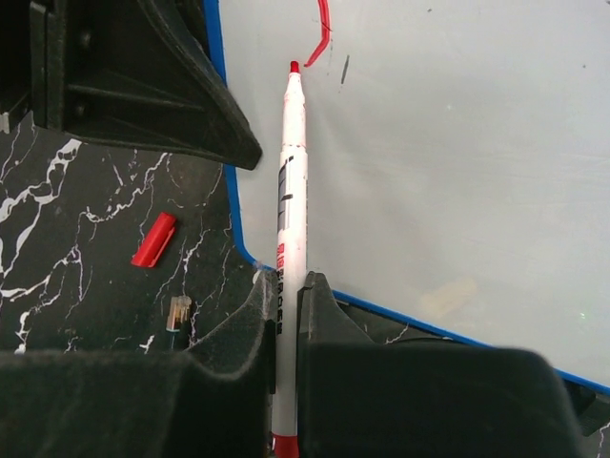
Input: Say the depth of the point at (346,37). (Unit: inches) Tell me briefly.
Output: Relative to the camera, the point at (346,37) sits at a depth of 5.4 in.
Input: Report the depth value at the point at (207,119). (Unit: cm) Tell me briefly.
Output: The point at (207,119) has a depth from the camera of 17.0 cm.
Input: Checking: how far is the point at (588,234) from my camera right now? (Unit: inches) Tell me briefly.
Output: In this image, the depth of the point at (588,234) is roughly 6.3 in.
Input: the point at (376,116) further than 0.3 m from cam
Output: No.
